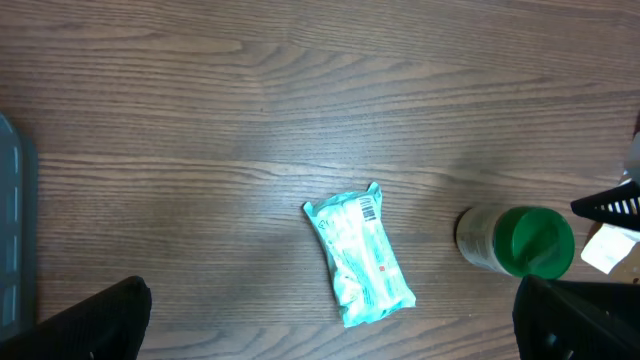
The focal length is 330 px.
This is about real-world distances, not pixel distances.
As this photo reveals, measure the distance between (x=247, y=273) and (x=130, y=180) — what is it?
14.0cm

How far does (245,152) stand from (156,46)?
0.13 m

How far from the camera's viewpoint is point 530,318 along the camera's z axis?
8.7 centimetres

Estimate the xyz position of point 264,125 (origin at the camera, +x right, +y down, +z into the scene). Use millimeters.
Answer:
(-57, -56, 328)

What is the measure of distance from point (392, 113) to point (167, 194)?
24.4cm

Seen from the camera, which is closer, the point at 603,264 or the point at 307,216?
the point at 307,216

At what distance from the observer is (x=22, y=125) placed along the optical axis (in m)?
0.29

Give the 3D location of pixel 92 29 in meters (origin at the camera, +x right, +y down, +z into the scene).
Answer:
(-0.216, -0.143, 0.304)

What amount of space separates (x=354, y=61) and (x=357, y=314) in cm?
25.9

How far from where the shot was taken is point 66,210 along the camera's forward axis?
290mm

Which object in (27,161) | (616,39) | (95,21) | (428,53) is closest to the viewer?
(27,161)

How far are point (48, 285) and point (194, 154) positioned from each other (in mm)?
170

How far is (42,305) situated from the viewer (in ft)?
0.93

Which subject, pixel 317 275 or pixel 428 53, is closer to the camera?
pixel 317 275

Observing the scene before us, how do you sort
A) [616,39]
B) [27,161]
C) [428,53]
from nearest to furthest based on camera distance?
[27,161] < [428,53] < [616,39]

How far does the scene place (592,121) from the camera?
0.41 meters

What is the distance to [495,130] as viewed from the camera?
0.38m

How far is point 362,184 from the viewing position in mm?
343

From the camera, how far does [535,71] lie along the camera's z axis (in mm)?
394

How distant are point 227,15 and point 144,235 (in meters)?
0.23

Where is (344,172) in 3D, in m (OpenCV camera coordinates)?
(0.024, -0.009, 0.340)

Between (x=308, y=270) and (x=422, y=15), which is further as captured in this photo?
(x=422, y=15)

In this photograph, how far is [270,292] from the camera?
31.9 centimetres
